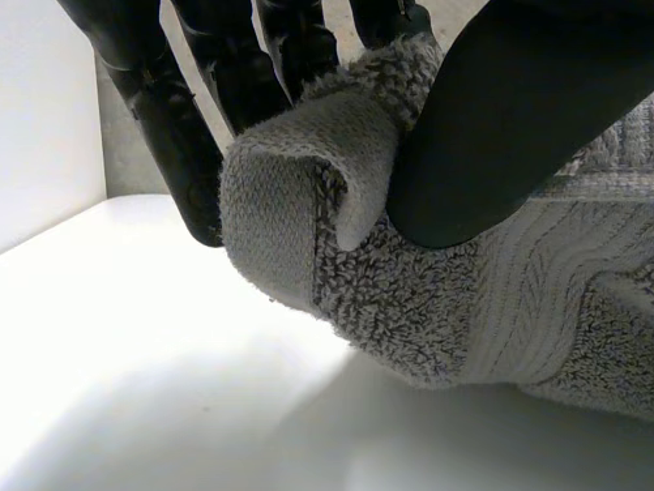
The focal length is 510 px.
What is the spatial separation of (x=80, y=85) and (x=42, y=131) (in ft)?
0.320

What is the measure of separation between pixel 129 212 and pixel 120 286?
20.2 cm

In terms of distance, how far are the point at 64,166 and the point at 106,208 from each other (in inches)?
2.31

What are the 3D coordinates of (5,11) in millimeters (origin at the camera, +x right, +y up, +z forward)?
(-274, 201, 449)

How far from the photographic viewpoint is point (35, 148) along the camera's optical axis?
498mm

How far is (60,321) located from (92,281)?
0.063 m

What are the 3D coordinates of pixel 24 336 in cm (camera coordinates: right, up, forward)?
(-17.8, -5.3, 31.5)

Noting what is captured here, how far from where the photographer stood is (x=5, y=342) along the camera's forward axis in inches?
12.04

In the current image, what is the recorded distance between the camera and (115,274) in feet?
1.328

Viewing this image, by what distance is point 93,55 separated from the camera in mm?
603

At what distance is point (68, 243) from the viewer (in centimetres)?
46.9

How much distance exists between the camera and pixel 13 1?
0.458m

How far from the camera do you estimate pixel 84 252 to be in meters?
0.449

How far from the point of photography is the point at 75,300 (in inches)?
14.13

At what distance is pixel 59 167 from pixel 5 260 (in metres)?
0.151

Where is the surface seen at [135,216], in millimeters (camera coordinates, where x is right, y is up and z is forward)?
(-201, 31, 552)

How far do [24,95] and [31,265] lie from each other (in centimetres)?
16.9

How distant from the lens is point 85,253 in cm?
44.6
